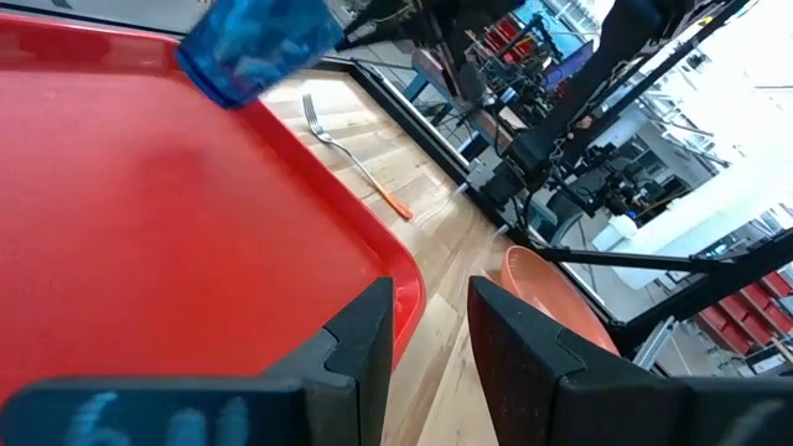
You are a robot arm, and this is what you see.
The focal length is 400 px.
1. When a scanner sweeps this picture from top to bottom, does it reach the cup near <262, 43> later than the fork near <353, 162>?
no
2. Making a collage where they overlap and the real depth order is kept, which of the fork near <353, 162> or the cup near <262, 43> goes behind?
the fork
3. Treating the picture as a map oriented with north at the top, which is further south: the fork near <353, 162> or the cup near <262, 43>?
the fork
